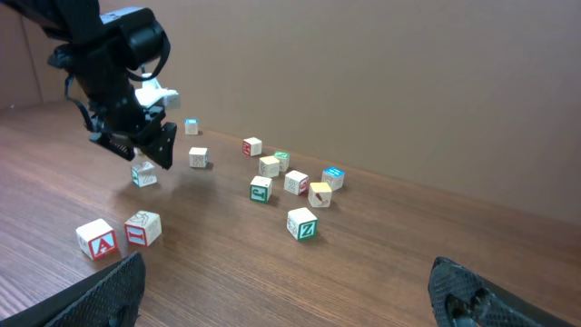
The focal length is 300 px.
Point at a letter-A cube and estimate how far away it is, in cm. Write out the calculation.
Pixel: (260, 184)
Edge pixels: (259, 201), (262, 177)
Span in pixels = sqrt((262 - 259)^2 + (201 - 177)^2) = 24 px
Real span: about 3.8 cm
Depth = focal length * real span / span in pixels = 300 * 3.8 / 24 = 47.5 cm
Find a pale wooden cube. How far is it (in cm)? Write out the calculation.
Pixel: (95, 232)
Edge pixels: (90, 223), (104, 254)
Span in pixels = sqrt((104 - 90)^2 + (254 - 223)^2) = 34 px
Real span: about 4.0 cm
Depth = focal length * real span / span in pixels = 300 * 4.0 / 34 = 35.3 cm
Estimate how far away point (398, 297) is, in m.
0.33
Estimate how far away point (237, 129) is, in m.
0.74
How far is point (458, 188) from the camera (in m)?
0.57
